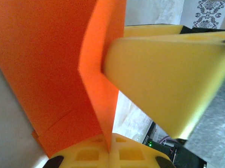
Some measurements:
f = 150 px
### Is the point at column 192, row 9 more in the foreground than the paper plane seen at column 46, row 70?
no

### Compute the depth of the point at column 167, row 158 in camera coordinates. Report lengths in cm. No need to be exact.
6

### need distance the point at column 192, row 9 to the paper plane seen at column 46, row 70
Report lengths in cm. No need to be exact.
56

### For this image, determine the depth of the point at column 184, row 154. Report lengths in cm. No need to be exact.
35

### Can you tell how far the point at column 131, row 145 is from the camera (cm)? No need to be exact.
7

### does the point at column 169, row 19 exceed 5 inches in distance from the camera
yes

